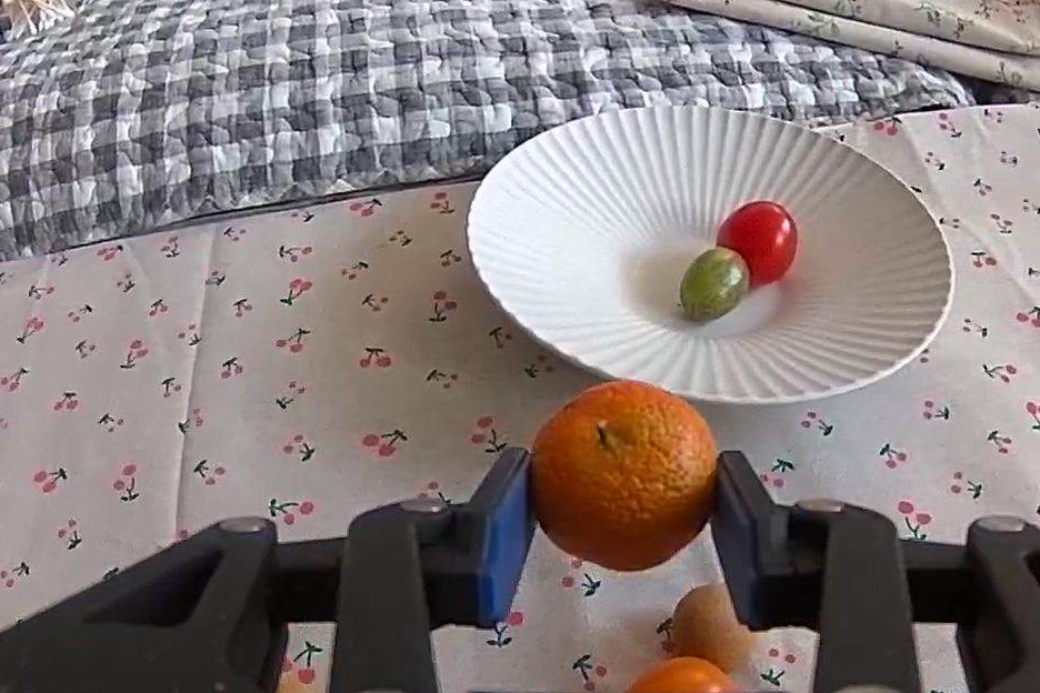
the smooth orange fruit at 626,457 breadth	1.3in
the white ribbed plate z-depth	15.6in
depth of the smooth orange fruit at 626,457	5.4in
